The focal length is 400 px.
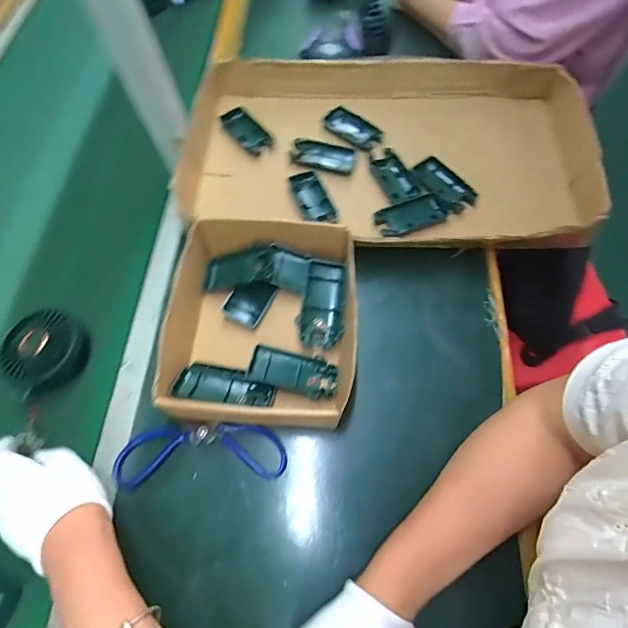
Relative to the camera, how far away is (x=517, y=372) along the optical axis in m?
0.710

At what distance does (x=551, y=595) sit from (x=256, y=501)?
0.812 feet

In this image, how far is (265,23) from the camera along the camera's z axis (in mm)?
872

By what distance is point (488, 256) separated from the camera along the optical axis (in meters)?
0.499

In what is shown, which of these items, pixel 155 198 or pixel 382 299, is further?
pixel 155 198

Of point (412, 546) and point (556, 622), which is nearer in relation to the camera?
point (556, 622)

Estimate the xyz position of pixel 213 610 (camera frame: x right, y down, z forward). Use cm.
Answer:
(-9.1, 27.0, 36.5)

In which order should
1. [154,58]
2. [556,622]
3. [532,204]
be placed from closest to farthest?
[556,622]
[154,58]
[532,204]

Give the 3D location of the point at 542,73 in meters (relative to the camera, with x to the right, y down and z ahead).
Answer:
(0.329, -0.346, 0.578)

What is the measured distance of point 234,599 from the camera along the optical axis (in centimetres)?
36.7

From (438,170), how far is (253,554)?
1.647 feet

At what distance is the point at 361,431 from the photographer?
409 mm

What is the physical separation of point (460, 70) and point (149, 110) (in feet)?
1.440

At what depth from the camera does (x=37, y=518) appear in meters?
0.327

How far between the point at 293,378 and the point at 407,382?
12.3 cm

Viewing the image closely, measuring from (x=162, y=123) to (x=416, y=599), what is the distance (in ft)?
1.834

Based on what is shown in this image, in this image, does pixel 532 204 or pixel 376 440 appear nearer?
pixel 376 440

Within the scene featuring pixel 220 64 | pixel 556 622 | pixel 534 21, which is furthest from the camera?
pixel 220 64

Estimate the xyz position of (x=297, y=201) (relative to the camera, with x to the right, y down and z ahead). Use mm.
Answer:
(-22, -149, 533)

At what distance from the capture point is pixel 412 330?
0.466m

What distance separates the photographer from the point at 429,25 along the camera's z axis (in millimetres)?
683

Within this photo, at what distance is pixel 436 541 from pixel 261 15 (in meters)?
1.015

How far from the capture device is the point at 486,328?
46.3cm
